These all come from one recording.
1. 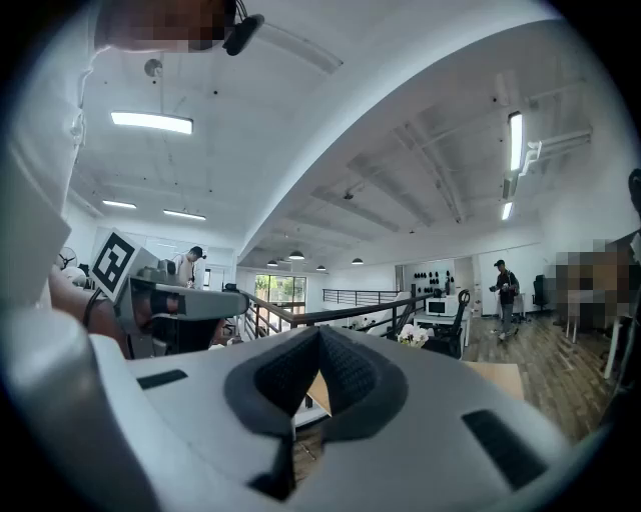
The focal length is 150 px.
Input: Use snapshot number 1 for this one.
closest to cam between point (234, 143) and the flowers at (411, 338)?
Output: the flowers at (411, 338)
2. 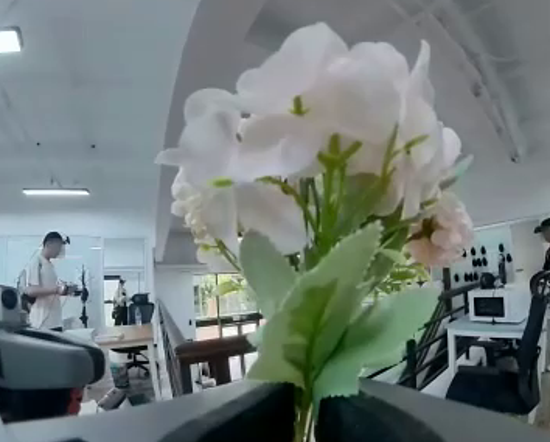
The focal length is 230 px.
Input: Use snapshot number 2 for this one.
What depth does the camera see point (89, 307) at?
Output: 12.8ft
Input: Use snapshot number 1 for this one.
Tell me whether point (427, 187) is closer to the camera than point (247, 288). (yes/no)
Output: yes
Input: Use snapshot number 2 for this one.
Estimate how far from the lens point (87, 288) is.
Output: 13.1ft
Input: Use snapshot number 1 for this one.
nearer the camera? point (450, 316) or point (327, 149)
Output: point (327, 149)
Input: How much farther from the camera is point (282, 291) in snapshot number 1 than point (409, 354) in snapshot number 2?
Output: 17.7ft
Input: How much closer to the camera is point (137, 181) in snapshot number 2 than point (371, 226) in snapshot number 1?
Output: 3.2ft
